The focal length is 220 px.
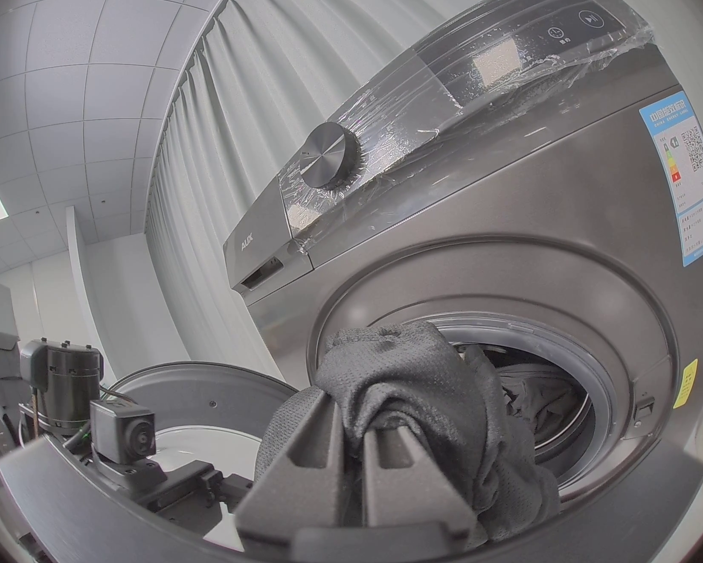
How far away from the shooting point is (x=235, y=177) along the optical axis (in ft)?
3.491

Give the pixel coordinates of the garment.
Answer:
(425, 390)

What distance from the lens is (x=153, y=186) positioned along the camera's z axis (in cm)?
223.4

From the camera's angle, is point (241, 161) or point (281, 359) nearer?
point (281, 359)

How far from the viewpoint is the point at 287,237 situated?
0.232 metres

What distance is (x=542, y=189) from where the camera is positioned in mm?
106

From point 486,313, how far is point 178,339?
14.122ft

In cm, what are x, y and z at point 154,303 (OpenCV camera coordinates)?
(-333.6, 42.5, 297.0)

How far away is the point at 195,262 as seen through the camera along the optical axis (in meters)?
1.718

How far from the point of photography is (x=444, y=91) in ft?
0.365

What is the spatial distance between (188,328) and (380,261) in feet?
10.710

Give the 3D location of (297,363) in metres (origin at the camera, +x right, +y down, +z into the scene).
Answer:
(-0.085, 0.131, 0.337)

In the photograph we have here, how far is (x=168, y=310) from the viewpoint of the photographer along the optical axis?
311.4 centimetres

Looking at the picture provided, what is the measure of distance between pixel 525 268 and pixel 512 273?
0.034 ft

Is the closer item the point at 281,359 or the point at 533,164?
the point at 533,164

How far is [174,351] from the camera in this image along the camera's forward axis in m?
2.979

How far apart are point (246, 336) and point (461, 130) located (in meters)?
1.669

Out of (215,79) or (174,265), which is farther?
(174,265)
